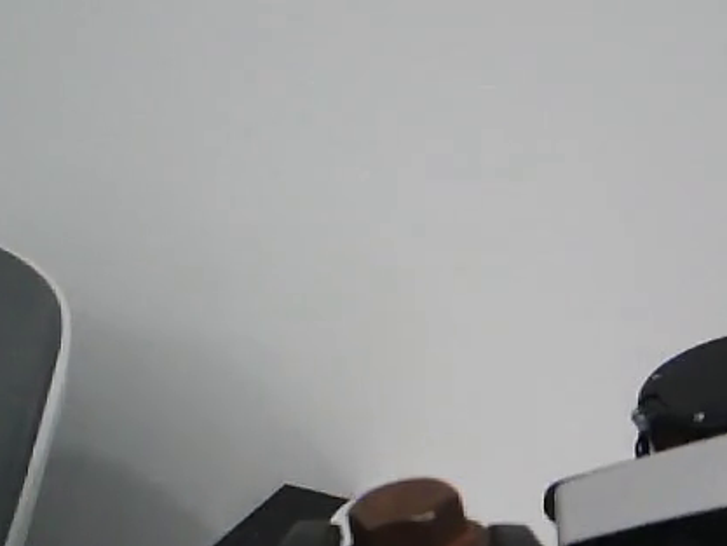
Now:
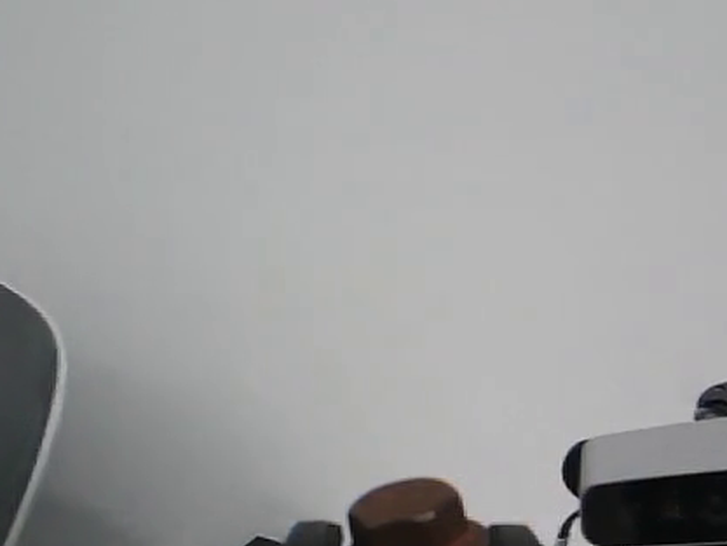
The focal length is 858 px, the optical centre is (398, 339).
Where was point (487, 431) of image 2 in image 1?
[514, 370]
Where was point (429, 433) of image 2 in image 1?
[454, 375]
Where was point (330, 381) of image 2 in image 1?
[348, 327]
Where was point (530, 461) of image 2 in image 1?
[561, 398]
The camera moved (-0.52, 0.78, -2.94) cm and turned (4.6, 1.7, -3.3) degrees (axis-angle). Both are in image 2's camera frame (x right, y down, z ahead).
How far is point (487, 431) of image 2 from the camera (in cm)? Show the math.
Match in image 1: (514, 370)
Lens distortion: small
Without the rotation = (514, 370) rotated by (-4.6, -1.7, 3.3) degrees = (485, 445)
Shift in y = 445 − 431 = 14 px
Pixels from centre = 445 − 339 = 106 px
Depth = (focal length × move down − pixels from centre × move ahead) / shift = (858 × 0.78 − 106 × (-2.94)) / 14 = (669.24 − (-311.64)) / 14 = 980.88 / 14 = 70.1 cm
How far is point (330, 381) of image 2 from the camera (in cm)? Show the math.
Match in image 1: (348, 327)
Lens distortion: small
Without the rotation = (348, 327) rotated by (-4.6, -1.7, 3.3) degrees = (321, 392)
Shift in y = 392 − 381 = 11 px
Pixels from centre = 392 − 339 = 53 px
Depth = (focal length × move down − pixels from centre × move ahead) / shift = (858 × 0.78 − 53 × (-2.94)) / 11 = (669.24 − (-155.82)) / 11 = 825.06 / 11 = 75.0 cm
